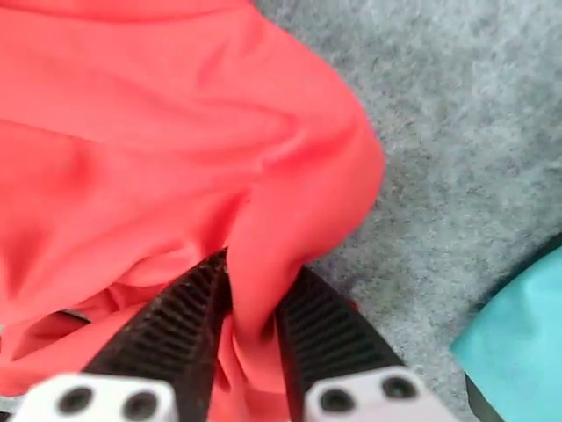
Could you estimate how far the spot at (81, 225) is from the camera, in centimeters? 15.3cm
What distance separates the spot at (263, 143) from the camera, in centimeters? 13.2cm
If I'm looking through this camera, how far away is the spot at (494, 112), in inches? 5.2in
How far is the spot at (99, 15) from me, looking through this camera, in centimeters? 11.9cm
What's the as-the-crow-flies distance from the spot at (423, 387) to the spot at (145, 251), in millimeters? 109mm
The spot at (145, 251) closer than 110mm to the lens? No
